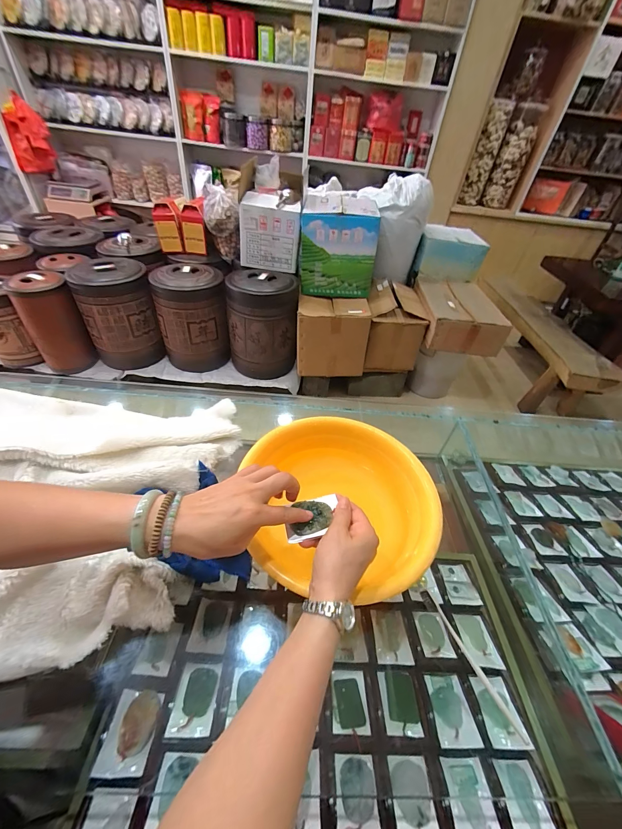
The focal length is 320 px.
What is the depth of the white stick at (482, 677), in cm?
40.4
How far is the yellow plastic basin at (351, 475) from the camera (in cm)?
48.8
